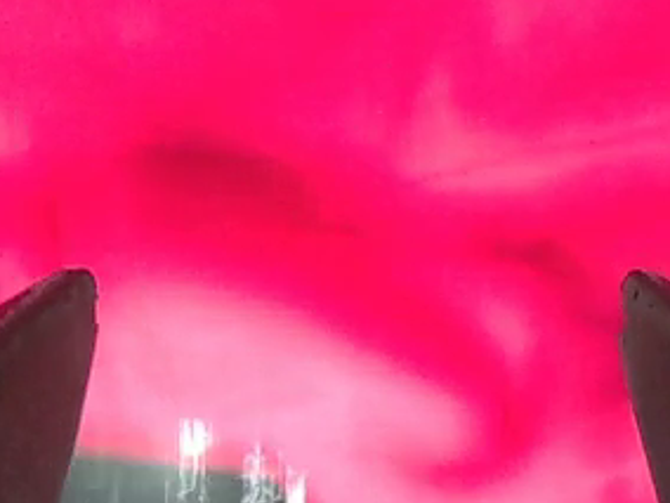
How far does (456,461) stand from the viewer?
0.216m

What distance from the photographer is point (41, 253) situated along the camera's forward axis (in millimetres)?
205

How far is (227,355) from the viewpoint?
20.8 cm

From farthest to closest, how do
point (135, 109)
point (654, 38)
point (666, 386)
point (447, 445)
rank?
point (447, 445) → point (135, 109) → point (654, 38) → point (666, 386)

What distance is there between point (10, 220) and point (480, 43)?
110mm

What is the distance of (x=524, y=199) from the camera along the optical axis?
192mm

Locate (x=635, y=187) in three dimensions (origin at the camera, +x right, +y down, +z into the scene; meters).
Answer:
(0.062, -0.013, 0.188)

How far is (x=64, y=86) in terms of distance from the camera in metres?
0.189

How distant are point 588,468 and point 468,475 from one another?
2.8 centimetres

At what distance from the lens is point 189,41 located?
180 millimetres

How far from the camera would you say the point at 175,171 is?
195 mm

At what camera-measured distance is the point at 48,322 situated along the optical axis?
0.132 m

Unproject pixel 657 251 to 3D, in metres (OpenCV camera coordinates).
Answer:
(0.068, 0.000, 0.194)

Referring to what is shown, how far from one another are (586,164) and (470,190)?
0.024 meters

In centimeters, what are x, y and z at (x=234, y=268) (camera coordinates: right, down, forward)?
(-2.1, 0.3, 19.4)

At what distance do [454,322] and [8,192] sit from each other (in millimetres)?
102

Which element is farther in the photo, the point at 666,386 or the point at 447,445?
the point at 447,445

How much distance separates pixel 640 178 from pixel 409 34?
5.6 centimetres

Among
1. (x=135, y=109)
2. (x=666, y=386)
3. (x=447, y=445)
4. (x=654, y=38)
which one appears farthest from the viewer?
(x=447, y=445)

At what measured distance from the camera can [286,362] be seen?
0.206 m

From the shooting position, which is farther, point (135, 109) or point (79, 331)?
point (135, 109)

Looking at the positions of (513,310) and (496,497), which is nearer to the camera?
(513,310)
